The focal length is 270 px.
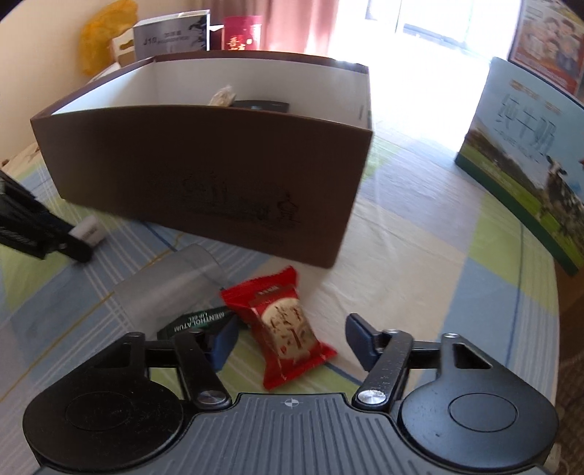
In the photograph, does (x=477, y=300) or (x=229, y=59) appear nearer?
(x=477, y=300)

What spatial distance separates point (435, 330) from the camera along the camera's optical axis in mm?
187

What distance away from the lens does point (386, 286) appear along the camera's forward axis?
0.695 ft

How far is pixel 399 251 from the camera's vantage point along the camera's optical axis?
23.8 centimetres

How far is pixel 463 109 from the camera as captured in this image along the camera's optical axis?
3.601ft

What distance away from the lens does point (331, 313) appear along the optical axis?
193mm

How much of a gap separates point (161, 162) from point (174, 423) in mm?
178

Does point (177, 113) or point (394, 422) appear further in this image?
point (177, 113)

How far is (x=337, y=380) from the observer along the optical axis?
161 millimetres

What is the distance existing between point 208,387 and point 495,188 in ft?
1.447

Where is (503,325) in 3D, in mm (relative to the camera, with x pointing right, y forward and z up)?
(195, 189, -66)

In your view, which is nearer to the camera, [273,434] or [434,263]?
[273,434]

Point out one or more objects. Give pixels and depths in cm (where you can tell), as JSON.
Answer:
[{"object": "clear plastic cup", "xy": [171, 287]}, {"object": "brown box", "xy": [204, 183], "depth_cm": 18.1}, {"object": "milk carton box", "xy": [526, 161]}, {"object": "dark green lip balm box", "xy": [195, 322]}, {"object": "red snack packet", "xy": [282, 323], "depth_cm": 14.9}]

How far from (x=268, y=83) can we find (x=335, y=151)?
269 mm

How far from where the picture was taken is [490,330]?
0.610ft

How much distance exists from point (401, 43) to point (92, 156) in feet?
5.055

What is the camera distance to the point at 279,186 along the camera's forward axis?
6.63 inches

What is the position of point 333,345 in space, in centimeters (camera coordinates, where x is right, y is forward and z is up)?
(2.9, 17.7, -6.3)
